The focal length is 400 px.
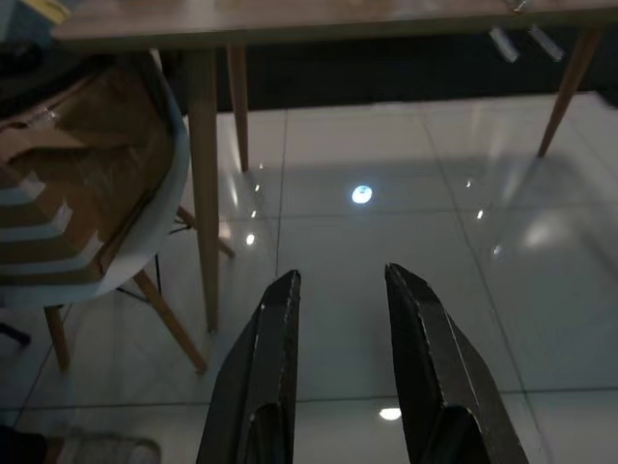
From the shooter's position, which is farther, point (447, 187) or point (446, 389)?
point (447, 187)

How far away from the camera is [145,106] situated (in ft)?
2.021

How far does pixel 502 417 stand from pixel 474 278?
3.309 feet

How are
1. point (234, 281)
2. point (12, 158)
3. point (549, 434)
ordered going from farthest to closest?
point (234, 281)
point (549, 434)
point (12, 158)

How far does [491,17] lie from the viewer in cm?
41.0

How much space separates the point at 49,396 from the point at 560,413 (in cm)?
106.0

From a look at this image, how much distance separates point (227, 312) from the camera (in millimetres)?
954

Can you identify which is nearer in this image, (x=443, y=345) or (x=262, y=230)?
(x=443, y=345)

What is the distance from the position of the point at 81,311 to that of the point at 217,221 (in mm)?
515

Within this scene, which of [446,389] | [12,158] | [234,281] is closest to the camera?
[446,389]

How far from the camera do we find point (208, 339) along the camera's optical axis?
2.972 ft

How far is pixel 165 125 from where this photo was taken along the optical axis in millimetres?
666

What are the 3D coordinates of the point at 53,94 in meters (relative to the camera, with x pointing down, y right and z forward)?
(-0.174, -0.333, 0.501)

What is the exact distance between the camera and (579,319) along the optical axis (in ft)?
2.997

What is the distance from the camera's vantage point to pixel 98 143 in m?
0.497

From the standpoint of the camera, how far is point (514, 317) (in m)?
0.924

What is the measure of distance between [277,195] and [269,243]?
19.1 centimetres

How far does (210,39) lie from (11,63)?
0.315 m

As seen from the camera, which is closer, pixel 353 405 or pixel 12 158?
pixel 12 158

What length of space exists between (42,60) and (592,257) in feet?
4.111

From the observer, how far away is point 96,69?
560 millimetres

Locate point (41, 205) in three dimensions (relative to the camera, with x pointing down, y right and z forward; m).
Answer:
(-0.028, -0.306, 0.438)

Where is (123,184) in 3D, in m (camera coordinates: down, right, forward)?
(-0.066, -0.273, 0.562)
